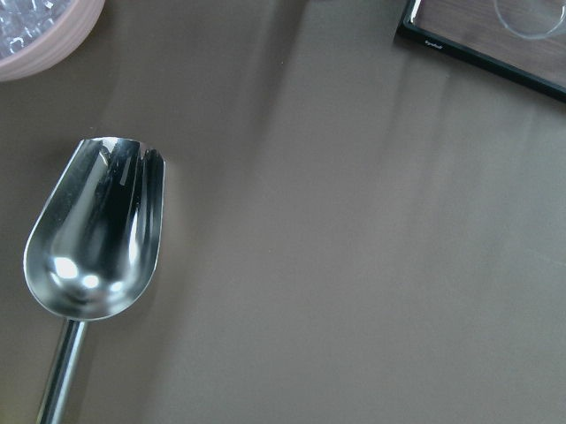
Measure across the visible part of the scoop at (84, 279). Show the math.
True size ≈ 8.8 cm
Opposite edges: (25, 249), (131, 304)
Size in the image = sqrt((131 - 25)^2 + (304 - 249)^2) = 119 px
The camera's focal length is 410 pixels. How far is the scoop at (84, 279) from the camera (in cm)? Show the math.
Distance = focal length * true size / size in the image = 410 * 8.8 / 119 = 30.3 cm
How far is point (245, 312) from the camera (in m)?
0.355
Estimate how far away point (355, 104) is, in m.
0.357
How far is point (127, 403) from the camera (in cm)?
35.1
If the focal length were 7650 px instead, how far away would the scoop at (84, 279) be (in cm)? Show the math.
Distance = focal length * true size / size in the image = 7650 * 8.8 / 119 = 565.7 cm
